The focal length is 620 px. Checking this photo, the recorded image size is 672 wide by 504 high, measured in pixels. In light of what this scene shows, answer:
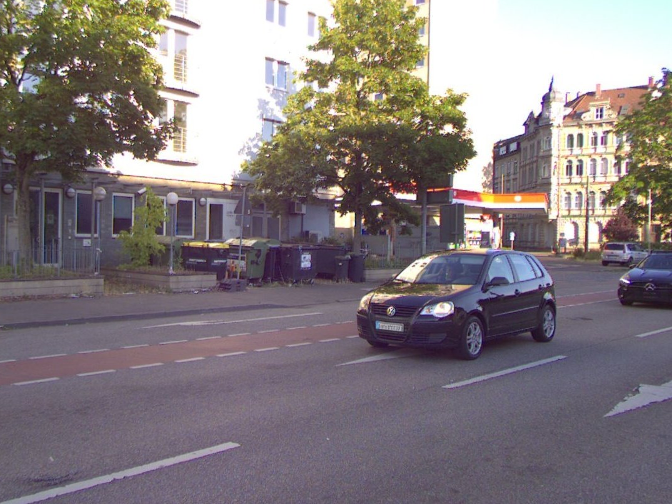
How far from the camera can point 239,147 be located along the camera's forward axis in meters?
27.1

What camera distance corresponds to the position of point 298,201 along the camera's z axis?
29.7 metres

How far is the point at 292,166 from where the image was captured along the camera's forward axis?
21.7 meters

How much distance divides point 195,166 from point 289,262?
23.4ft

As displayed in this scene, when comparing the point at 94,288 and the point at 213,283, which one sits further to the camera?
the point at 213,283

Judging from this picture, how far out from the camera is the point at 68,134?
1316 centimetres

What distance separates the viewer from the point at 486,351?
9124mm

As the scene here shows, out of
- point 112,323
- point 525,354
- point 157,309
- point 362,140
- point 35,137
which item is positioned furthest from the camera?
point 362,140

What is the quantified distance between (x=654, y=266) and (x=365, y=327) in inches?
462

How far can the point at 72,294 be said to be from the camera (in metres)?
14.6

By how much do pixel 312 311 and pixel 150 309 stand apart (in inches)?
147

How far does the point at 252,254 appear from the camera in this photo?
20139mm

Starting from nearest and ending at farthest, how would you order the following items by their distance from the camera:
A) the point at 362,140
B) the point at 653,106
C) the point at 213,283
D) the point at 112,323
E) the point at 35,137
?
the point at 112,323 < the point at 35,137 < the point at 213,283 < the point at 362,140 < the point at 653,106

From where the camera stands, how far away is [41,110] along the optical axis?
12750mm

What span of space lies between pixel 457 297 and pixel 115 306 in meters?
8.10

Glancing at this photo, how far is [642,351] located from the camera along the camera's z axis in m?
9.59

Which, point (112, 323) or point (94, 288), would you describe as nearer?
point (112, 323)

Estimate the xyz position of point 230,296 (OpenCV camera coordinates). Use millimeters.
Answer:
(-2835, 1155, 16491)

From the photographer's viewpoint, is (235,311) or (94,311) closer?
(94,311)

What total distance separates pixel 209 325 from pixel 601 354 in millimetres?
6297

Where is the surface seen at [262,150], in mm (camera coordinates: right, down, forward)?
(-3167, -4222, 26582)

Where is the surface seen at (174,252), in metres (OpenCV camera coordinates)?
(-5.09, 0.04, 19.07)

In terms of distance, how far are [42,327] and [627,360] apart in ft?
30.4
